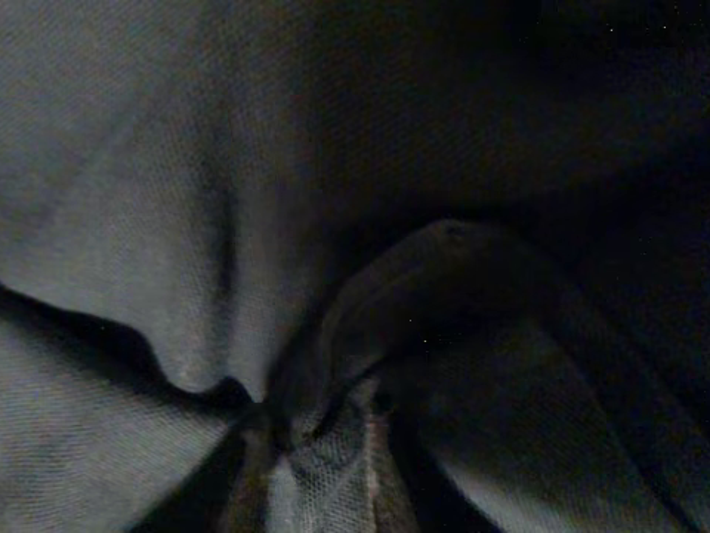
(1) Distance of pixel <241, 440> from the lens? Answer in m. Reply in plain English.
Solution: In this image, the depth of pixel <241, 440> is roughly 0.074 meters.
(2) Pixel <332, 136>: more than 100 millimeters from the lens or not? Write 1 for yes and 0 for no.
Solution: 0
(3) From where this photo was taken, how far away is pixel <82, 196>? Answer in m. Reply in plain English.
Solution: The distance from the camera to pixel <82, 196> is 0.094 meters.
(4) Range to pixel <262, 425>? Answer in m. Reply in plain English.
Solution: Pixel <262, 425> has a depth from the camera of 0.083 meters.
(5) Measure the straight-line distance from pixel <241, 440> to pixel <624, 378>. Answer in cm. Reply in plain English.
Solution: distance from pixel <241, 440> to pixel <624, 378> is roughly 6.9 centimeters
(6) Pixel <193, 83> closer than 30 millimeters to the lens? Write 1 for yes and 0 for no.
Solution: 0
